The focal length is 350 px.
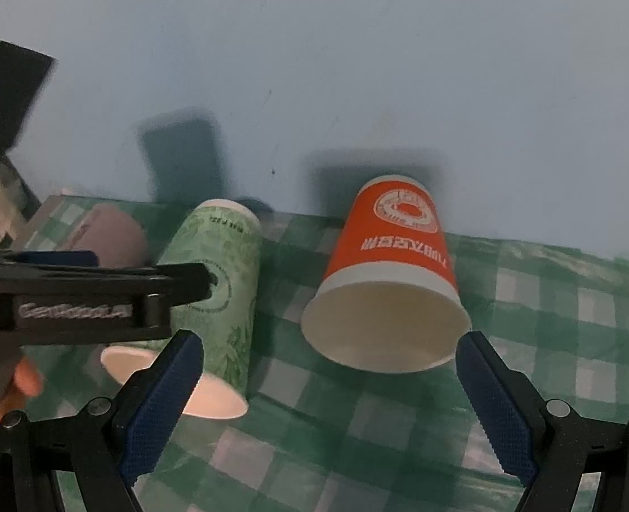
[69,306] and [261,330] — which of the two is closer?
[69,306]

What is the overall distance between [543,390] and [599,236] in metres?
0.126

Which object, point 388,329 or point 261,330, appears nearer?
point 388,329

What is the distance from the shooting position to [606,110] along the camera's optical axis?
13.0 centimetres

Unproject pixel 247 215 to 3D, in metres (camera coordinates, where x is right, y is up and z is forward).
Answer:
(-0.046, 0.027, 0.234)

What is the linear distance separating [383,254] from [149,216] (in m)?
0.266

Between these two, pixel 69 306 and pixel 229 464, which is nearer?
pixel 69 306

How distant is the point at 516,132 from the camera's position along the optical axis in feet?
0.554

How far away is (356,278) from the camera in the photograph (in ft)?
0.496

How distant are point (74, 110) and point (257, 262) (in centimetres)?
26.3

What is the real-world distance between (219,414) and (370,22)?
0.774 ft

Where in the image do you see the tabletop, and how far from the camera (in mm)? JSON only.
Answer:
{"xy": [401, 469], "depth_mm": 160}

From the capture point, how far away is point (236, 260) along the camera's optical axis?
0.663 feet

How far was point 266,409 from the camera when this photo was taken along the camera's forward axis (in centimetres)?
19.6

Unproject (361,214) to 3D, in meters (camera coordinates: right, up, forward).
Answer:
(0.027, 0.024, 0.199)

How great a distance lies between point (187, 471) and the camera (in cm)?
17.4

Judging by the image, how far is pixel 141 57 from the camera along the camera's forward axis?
205 millimetres

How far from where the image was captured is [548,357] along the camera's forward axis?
0.179 metres
